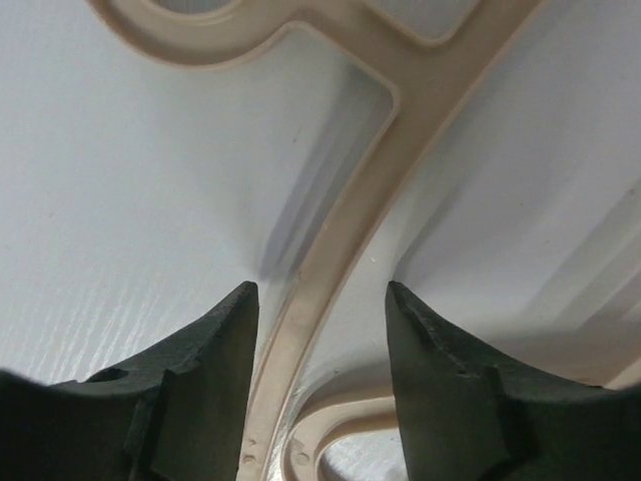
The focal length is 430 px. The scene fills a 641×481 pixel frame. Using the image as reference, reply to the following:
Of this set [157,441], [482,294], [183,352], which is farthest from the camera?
[482,294]

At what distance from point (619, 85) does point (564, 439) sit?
118 millimetres

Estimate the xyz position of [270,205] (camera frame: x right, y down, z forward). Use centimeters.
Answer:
(-1.7, -1.2, 14.9)

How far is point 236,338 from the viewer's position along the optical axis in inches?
4.25

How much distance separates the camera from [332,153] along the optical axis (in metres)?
0.140

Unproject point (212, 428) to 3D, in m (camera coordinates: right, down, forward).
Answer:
(-0.021, 0.037, 0.086)

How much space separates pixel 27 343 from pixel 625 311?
232 mm

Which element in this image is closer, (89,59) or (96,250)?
(89,59)

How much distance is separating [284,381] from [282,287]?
0.132ft

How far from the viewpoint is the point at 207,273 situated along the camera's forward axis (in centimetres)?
16.1

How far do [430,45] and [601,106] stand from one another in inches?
2.11

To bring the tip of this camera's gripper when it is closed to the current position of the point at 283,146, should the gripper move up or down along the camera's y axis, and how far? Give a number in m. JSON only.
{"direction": "up", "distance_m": 0.047}

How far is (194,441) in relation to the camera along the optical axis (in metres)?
0.074

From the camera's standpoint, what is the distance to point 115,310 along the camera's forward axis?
6.76 inches

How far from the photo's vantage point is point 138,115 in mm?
144

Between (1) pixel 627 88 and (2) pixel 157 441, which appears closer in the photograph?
(2) pixel 157 441

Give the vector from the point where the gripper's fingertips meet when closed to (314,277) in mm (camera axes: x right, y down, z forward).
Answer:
(-3, -4, 4)

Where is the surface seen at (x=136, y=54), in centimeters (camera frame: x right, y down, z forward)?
(-5.9, -5.9, 13.8)

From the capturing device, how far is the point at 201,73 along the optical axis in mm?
137

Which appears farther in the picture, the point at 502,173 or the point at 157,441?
the point at 502,173

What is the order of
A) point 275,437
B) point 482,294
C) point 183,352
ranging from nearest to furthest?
point 183,352
point 482,294
point 275,437

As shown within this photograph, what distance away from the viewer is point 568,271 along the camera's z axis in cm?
14.2

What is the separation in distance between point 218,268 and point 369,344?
0.062m

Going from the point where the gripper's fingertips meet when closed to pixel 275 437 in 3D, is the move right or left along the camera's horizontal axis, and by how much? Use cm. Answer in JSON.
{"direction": "left", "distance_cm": 1.9}

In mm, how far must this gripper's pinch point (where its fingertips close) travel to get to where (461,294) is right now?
48

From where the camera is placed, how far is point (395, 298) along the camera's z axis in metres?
0.128

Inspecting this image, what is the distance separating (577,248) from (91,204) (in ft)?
0.555
